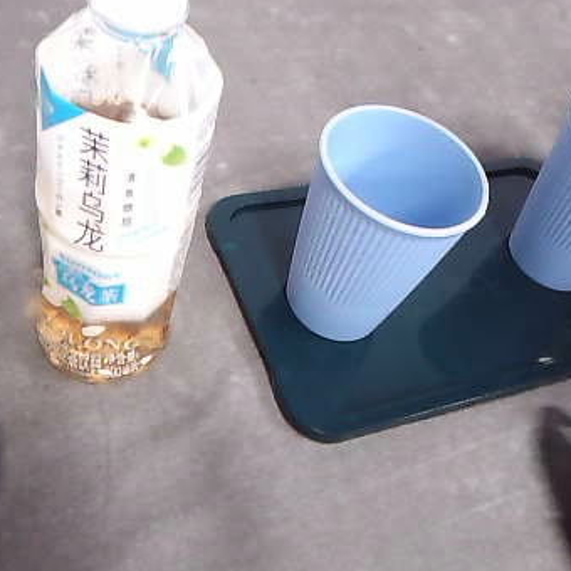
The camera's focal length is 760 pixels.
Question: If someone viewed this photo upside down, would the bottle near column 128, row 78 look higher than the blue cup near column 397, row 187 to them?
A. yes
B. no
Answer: B. no

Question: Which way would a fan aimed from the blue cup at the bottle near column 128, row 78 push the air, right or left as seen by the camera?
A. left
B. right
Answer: A. left

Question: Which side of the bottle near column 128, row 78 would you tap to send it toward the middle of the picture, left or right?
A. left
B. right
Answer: A. left

